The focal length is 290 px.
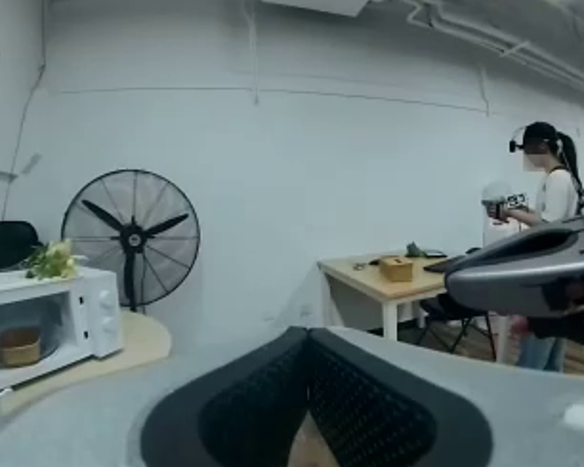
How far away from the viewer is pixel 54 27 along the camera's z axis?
164.1 cm

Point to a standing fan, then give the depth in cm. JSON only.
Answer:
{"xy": [130, 243], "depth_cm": 154.0}

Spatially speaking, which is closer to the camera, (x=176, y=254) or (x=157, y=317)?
(x=176, y=254)

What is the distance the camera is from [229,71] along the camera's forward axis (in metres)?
2.060

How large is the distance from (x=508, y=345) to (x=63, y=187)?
11.100ft

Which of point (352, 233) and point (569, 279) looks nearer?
point (569, 279)

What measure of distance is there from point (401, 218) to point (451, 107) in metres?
1.359

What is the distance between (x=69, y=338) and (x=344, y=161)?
7.065 ft

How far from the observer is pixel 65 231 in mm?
1345

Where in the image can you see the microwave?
(35, 323)

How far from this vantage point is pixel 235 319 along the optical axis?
2.205 m

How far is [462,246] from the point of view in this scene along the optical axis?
272.3 centimetres

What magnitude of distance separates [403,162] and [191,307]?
7.132ft

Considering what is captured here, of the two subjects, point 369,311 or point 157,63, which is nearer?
point 157,63

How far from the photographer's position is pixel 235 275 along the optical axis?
2.184m

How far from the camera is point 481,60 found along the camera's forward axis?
2.686m

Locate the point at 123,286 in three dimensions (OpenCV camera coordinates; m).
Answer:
(-0.996, 0.337, 1.601)

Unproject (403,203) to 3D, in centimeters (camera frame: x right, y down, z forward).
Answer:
(101.5, -26.3, 250.3)

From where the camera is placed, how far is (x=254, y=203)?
7.170 feet
